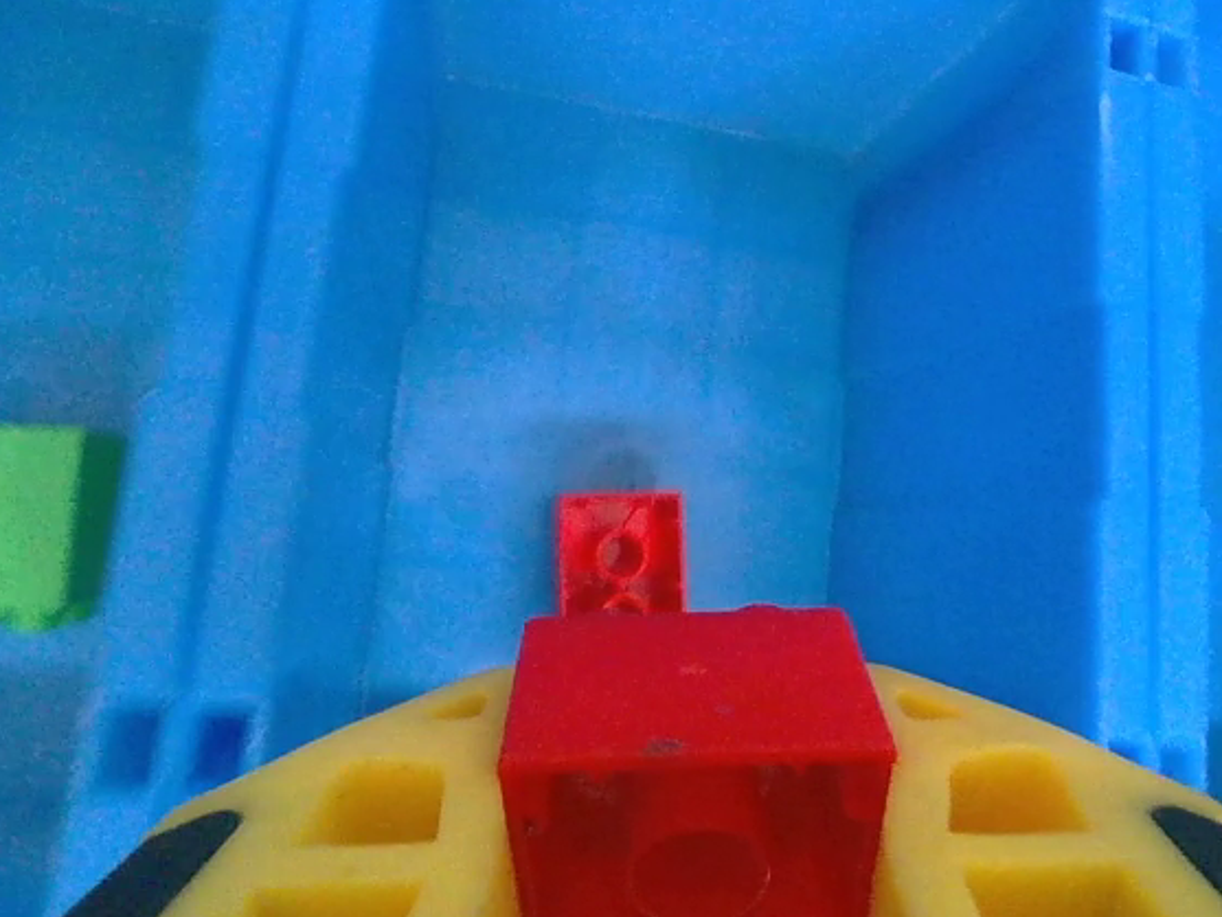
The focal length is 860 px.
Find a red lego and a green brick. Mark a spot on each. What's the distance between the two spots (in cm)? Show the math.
Red lego: at (696, 760), depth ≈ 6.1 cm
Green brick: at (38, 483), depth ≈ 17.9 cm
Offset across the image ≈ 13.6 cm
Depth offset = 17.9 − 6.1 = 11.8 cm
Total distance = √(offset across the image² + depth offset²) = √(13.6² + 11.8²) = 18.0 cm
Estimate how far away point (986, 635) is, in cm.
17.8
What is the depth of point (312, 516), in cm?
13.2
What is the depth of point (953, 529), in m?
0.20
